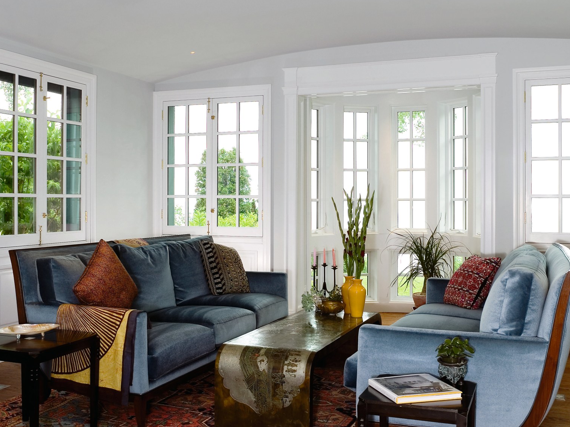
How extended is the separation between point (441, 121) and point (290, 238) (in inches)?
93.5

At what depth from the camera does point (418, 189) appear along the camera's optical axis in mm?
7541

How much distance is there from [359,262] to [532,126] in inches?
73.7

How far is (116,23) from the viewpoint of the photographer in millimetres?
4896

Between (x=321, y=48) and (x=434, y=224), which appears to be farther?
(x=434, y=224)

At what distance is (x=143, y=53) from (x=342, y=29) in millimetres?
1692

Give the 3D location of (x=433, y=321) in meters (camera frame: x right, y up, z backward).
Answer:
(0.88, -0.64, -3.94)

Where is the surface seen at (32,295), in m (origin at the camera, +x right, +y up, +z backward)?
(-1.48, -0.48, -3.85)

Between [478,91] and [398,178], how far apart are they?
1294 mm

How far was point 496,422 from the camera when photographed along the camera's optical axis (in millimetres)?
2733

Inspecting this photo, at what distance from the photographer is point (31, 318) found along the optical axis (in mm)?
3810

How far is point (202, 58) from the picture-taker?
6.11m

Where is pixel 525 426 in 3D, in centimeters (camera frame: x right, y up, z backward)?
(98, -87, -270)

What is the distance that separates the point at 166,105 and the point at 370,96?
2369 millimetres

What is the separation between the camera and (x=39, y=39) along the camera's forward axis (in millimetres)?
5062

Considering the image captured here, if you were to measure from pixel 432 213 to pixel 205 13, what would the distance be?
12.2 feet

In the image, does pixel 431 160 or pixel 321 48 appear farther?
pixel 431 160

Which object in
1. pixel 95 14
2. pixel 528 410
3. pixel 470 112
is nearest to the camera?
pixel 528 410

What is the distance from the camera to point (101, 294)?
3.79 m

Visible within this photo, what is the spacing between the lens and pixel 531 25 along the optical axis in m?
5.22

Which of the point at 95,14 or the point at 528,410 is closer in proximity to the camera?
the point at 528,410

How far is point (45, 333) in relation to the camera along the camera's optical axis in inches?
131

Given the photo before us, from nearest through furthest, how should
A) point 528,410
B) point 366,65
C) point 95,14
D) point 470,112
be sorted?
point 528,410 < point 95,14 < point 366,65 < point 470,112
